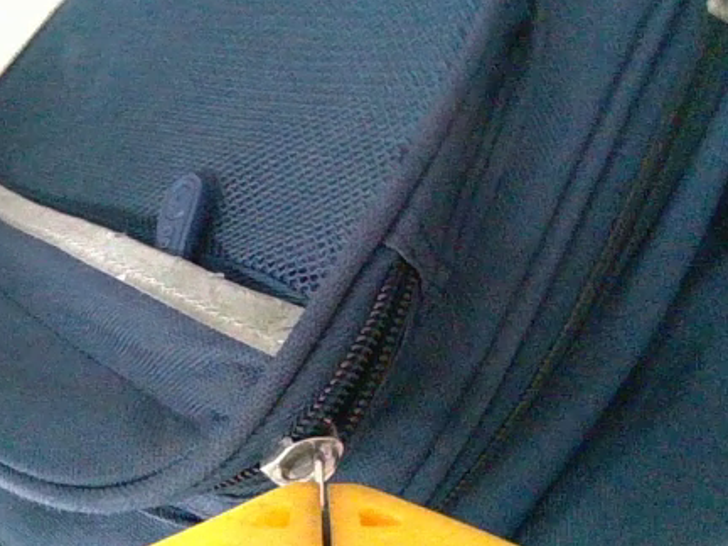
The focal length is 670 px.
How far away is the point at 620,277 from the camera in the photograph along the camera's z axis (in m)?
0.138

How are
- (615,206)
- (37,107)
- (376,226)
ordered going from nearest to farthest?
(376,226) < (615,206) < (37,107)

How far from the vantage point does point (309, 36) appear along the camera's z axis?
0.489 feet

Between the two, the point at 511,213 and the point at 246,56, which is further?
the point at 246,56

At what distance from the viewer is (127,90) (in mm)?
185

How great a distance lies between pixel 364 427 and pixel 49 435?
64 millimetres

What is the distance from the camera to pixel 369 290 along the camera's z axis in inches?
4.28

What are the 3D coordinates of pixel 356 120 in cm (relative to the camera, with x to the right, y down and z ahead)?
(-0.2, -3.0, 13.1)

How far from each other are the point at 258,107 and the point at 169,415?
0.071 m

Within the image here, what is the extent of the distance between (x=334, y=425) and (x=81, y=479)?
0.050m

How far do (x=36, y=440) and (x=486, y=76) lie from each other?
0.114 meters

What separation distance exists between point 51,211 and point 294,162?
0.084 meters

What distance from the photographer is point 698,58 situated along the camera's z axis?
137 mm

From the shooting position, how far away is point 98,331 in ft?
0.467

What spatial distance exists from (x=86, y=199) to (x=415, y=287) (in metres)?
0.103

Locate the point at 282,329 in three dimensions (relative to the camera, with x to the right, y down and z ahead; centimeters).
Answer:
(-1.4, 1.0, 11.6)

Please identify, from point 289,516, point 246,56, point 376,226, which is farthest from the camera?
point 246,56

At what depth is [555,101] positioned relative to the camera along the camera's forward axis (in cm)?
13.4

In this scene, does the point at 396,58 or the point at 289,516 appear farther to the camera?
the point at 396,58

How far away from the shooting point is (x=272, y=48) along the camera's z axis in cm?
15.5

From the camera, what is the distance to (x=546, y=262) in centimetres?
12.9

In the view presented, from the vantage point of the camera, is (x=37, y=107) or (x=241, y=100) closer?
(x=241, y=100)

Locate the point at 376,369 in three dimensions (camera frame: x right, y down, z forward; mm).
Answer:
(2, 16, 110)
